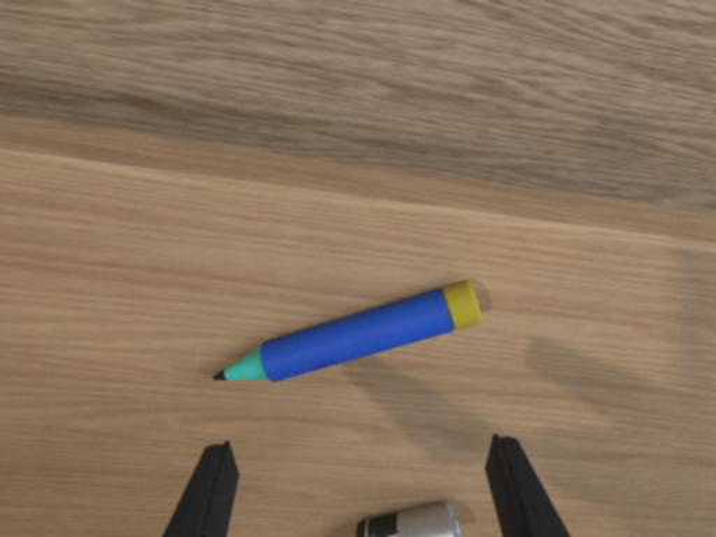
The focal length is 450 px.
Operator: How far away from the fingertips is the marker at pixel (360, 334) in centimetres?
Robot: 4.5 cm
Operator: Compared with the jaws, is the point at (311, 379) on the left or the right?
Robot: Left
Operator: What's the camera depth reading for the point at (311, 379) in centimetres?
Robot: 18.2 cm
